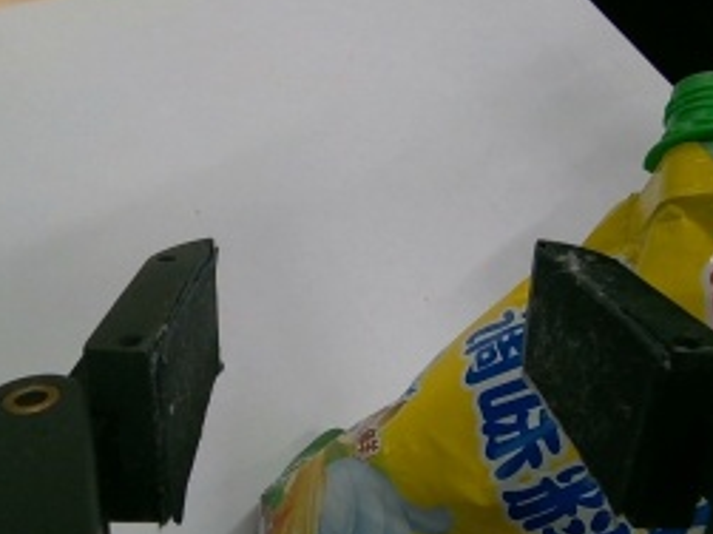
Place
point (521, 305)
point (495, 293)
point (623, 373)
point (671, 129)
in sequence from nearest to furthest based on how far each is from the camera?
point (623, 373)
point (671, 129)
point (521, 305)
point (495, 293)

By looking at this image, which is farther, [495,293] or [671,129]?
[495,293]

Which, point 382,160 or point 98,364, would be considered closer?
point 98,364

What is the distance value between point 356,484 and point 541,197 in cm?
27.6

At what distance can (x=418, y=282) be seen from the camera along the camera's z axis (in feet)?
1.02

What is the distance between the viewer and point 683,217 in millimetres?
126

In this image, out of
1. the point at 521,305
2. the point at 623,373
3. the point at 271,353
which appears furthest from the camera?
the point at 271,353

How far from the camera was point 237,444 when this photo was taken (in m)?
0.23

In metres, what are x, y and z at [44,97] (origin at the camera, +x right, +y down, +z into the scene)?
(-0.137, -0.074, 0.262)

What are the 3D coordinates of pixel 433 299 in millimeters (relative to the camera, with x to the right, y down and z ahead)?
(37, 16, 309)

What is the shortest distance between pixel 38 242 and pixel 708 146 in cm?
21.9

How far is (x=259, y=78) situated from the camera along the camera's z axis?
32.7 centimetres

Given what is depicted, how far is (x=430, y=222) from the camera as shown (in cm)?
33.4

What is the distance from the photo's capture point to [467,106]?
15.68 inches

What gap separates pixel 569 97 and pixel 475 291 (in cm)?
21.2

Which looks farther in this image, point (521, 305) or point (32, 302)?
point (32, 302)

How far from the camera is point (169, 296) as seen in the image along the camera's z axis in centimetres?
8.5

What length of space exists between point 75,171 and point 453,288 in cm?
18.7

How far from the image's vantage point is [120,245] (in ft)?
0.81

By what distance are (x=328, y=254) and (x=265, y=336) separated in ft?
0.18

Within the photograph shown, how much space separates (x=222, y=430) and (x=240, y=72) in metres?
0.19

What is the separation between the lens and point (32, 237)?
23.0 cm

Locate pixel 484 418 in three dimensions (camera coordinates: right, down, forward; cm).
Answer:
(2.9, 3.4, 14.1)
